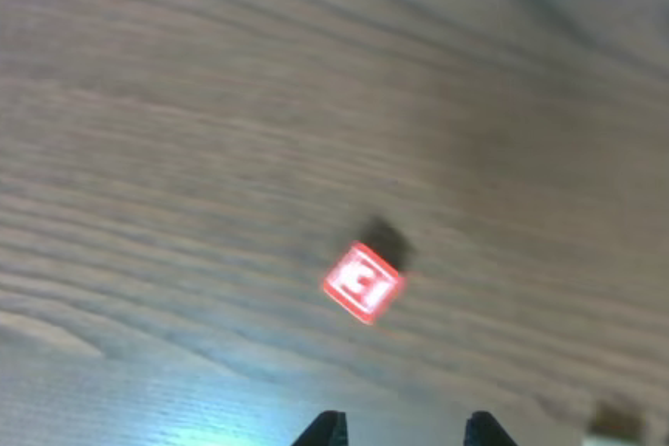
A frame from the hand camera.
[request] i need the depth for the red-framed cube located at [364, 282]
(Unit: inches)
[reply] The distance between the lens and the red-framed cube located at [364, 282] is 9.9 inches.
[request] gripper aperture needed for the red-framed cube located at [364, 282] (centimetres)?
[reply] From the image, the width of the red-framed cube located at [364, 282] is estimated at 3.1 centimetres.
